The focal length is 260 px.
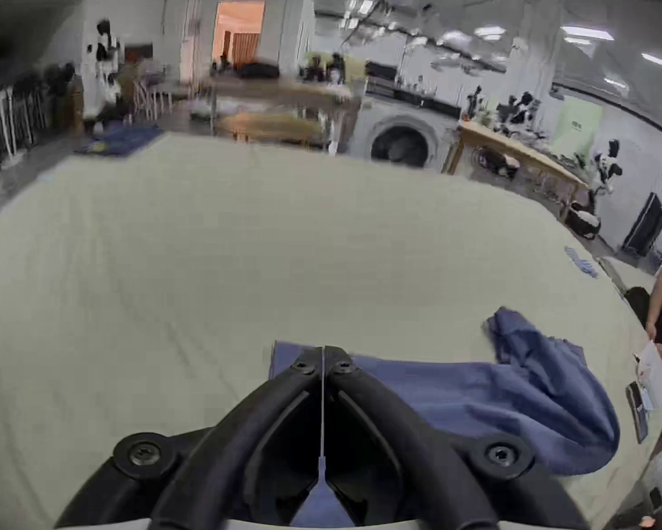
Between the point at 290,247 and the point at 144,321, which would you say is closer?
the point at 144,321

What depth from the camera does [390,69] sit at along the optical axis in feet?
19.145

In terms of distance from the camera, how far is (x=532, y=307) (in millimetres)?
409

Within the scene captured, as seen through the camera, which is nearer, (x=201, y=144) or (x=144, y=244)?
(x=144, y=244)

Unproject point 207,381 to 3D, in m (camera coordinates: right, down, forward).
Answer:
(-0.120, 0.119, 0.221)

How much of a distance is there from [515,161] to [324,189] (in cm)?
444.1

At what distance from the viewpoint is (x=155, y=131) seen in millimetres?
659

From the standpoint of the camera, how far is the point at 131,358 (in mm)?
208

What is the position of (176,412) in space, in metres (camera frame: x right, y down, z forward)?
(-0.141, 0.144, 0.188)

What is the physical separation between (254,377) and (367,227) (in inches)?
13.65

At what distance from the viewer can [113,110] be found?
1.945 m

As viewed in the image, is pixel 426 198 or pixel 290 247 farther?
pixel 426 198

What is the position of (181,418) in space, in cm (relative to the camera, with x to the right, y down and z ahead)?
(-13.5, 14.7, 18.6)

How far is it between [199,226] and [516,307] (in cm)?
58.8

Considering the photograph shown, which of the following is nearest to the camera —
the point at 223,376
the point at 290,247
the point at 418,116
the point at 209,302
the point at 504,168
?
the point at 223,376

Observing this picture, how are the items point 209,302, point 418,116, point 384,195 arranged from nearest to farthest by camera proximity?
point 209,302 → point 384,195 → point 418,116

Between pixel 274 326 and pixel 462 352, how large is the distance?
24.9 cm

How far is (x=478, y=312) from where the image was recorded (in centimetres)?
37.3

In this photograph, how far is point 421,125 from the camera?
3.977 feet

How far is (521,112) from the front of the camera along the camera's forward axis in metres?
2.855

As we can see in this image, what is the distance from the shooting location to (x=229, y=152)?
661 mm

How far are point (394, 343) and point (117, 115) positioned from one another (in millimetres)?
3701

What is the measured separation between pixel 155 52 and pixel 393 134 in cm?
578.3
